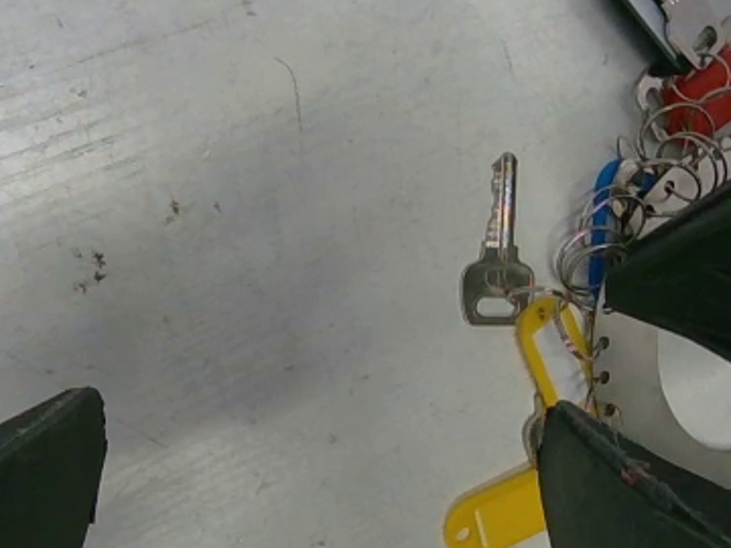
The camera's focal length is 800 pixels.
- For the log: distance between the red key at column 713, row 80 and the yellow key at column 492, row 516?
- Somewhere around 6.3 in.
- I need the actual distance from the spot at column 35, row 226 to the blue key at column 608, row 201, not the on-screen one.
- It comes to 6.7 in.
- Find the depth of the yellow key at column 492, row 516.
- Maybe 9.9 in.
- Distance of the spot at column 106, row 78 relative to the spot at column 671, row 277?
- Straight line: 6.1 in.
- Compute the depth of the spot at column 240, row 443 in camera coordinates.
- About 8.7 in.
